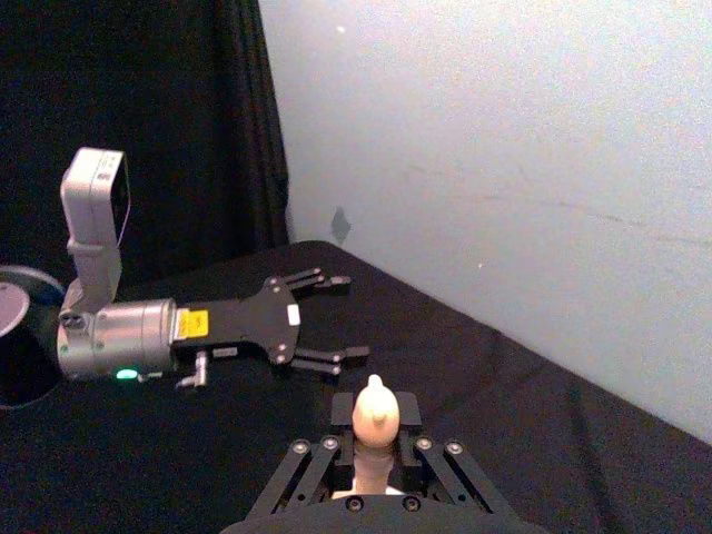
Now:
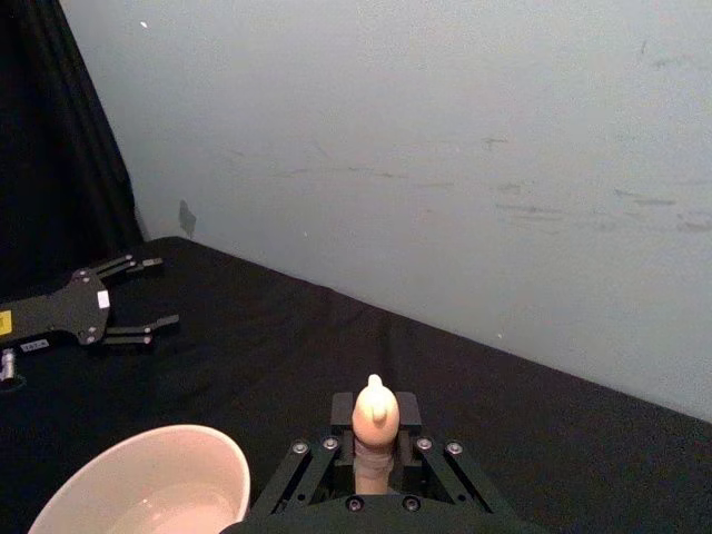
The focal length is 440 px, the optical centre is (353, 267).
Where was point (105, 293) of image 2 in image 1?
[295, 307]
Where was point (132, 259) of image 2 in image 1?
[320, 274]
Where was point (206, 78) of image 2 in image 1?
[398, 87]
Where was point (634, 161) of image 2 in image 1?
out of view
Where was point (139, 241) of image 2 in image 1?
[285, 242]
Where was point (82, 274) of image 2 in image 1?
[273, 282]
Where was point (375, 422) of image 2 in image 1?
moved
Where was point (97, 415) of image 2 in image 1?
[254, 426]
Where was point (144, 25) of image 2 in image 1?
[340, 29]
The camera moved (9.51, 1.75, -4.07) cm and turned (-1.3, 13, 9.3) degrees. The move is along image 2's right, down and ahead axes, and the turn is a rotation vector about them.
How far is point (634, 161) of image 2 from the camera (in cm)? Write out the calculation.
In image 1: out of view, so can't triangulate
Depth by eye: about 32.1 cm
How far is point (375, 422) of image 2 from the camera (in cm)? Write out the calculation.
In image 1: it moved, so can't triangulate
Depth by eye: about 13.9 cm
